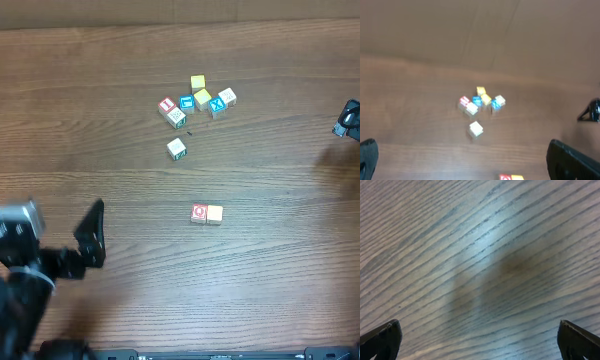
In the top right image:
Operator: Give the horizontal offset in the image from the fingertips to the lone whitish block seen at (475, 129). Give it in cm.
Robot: Right: 4 cm.
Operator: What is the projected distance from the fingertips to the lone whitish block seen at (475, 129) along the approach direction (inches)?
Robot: 11 in.
